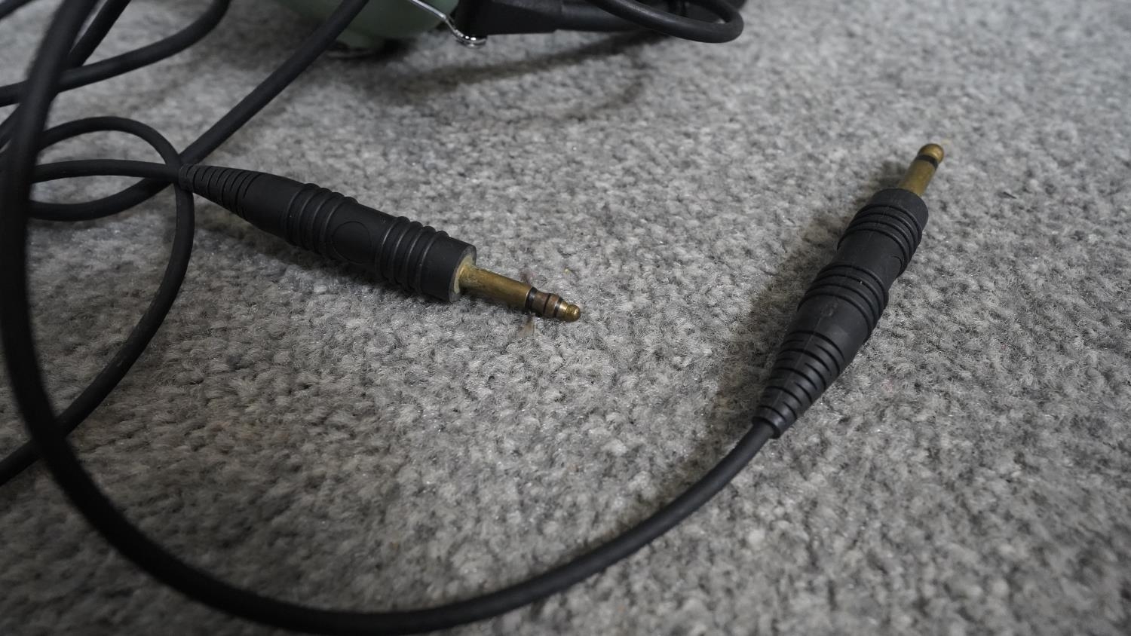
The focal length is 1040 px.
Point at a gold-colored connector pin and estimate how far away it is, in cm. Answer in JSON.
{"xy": [516, 294], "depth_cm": 21.8}
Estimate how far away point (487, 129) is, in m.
0.274
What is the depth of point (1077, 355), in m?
0.224
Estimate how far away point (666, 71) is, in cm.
29.5
